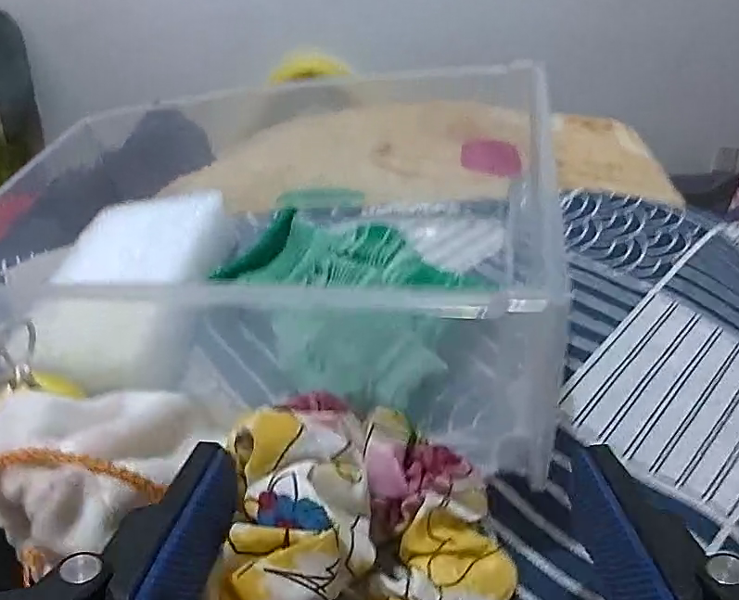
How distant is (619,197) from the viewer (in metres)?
0.276

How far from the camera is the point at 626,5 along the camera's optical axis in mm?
1310

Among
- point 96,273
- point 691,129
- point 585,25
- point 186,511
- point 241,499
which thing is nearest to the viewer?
point 186,511

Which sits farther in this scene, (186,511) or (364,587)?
(364,587)

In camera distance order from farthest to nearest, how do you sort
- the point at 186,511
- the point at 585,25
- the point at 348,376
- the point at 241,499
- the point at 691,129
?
the point at 691,129 → the point at 585,25 → the point at 348,376 → the point at 241,499 → the point at 186,511

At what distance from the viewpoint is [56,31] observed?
4.698ft

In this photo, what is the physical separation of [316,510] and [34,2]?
6.204ft

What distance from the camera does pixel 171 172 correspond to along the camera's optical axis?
0.300 m

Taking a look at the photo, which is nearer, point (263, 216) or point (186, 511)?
point (186, 511)

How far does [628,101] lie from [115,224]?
1577 mm

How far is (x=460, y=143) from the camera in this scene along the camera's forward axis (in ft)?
0.863

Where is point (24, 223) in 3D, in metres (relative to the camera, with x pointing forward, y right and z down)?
(0.254, -0.177, -0.040)

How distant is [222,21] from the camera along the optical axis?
1427mm

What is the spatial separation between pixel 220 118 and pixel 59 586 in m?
0.255

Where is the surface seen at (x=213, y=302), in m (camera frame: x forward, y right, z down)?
(0.139, -0.039, 0.001)

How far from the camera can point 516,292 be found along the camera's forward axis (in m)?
0.122

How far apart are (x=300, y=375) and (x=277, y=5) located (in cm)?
151.1

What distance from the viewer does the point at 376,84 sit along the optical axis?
0.255 m

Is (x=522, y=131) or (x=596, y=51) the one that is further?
(x=596, y=51)

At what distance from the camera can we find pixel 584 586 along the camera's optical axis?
0.136m

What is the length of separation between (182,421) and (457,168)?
188mm

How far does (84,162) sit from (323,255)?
169 mm

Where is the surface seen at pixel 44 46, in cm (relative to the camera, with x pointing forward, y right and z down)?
(145.8, -102.2, -79.0)
